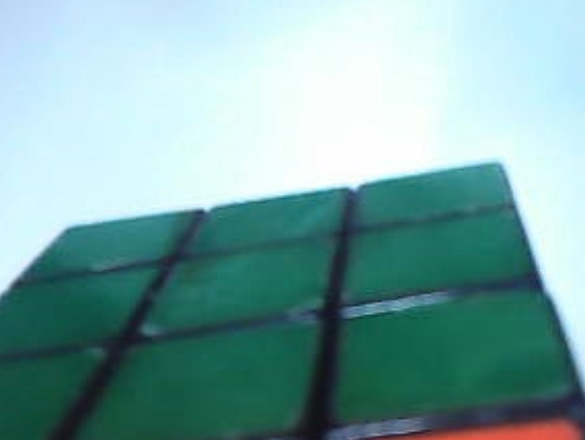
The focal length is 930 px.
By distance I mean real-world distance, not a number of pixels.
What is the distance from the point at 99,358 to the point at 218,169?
0.129 meters

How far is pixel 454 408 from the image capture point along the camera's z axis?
0.220 feet

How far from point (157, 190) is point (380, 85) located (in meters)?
0.055

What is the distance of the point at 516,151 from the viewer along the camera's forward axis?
0.193 m

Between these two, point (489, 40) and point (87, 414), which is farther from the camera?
point (489, 40)

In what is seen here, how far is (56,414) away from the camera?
0.247 feet

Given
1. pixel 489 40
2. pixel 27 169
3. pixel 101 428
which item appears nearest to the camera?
pixel 101 428

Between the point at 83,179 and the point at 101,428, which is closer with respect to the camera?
the point at 101,428

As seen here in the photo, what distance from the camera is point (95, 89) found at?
0.729 feet

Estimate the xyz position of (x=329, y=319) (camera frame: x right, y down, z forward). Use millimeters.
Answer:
(3, 9, 84)

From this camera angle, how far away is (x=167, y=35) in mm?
221

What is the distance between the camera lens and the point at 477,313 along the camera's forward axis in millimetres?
80

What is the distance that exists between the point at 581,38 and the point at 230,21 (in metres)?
0.080

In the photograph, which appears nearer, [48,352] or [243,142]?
[48,352]

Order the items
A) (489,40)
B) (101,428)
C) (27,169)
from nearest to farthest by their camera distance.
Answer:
(101,428) → (489,40) → (27,169)

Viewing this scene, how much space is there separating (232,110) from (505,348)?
5.76 inches

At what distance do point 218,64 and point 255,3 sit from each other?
17 millimetres

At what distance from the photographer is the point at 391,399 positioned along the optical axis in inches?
2.75

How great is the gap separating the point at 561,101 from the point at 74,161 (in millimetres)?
110

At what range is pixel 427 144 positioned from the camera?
0.198m

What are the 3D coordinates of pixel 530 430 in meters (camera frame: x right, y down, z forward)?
(0.017, 0.015, 0.066)

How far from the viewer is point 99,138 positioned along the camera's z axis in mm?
219

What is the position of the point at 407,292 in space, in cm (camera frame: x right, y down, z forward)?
(1.1, 0.7, 8.7)
